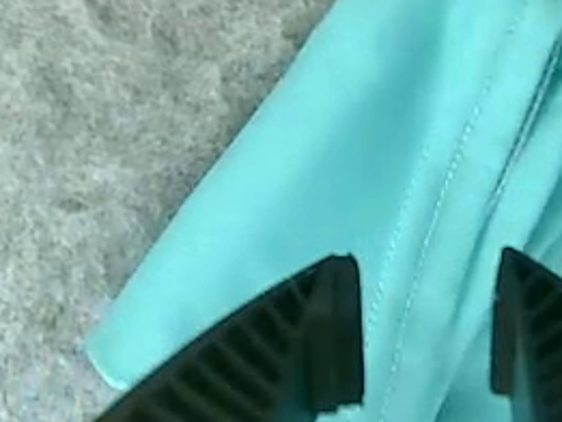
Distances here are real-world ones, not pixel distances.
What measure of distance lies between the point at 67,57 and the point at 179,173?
36 millimetres

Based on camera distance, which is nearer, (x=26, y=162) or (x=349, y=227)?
(x=349, y=227)

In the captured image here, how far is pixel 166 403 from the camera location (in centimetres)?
10.6

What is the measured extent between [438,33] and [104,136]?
0.085 meters

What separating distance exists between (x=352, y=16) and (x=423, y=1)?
15 mm

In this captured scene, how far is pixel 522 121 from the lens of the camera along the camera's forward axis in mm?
183

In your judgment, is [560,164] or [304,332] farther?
[560,164]

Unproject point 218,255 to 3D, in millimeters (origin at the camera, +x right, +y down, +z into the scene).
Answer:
(-12, 9, 200)

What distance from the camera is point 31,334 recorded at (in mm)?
249

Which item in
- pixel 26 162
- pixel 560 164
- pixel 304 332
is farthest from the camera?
pixel 26 162

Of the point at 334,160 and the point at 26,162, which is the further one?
the point at 26,162

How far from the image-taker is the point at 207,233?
201 mm

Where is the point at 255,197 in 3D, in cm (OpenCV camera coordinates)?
(-0.5, -0.3, 20.1)

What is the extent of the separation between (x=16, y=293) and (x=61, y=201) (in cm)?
2.7

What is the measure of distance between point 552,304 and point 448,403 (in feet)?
0.335

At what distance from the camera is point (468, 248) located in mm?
193

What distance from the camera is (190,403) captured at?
10.6 centimetres

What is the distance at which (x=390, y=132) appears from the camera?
7.64 inches

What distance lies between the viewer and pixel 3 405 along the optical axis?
257 millimetres

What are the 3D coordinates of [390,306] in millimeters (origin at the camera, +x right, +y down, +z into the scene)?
(23, 20, 202)

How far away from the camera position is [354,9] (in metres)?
0.192

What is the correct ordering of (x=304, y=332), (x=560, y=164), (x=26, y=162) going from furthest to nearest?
(x=26, y=162) > (x=560, y=164) > (x=304, y=332)

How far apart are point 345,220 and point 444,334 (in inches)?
1.22
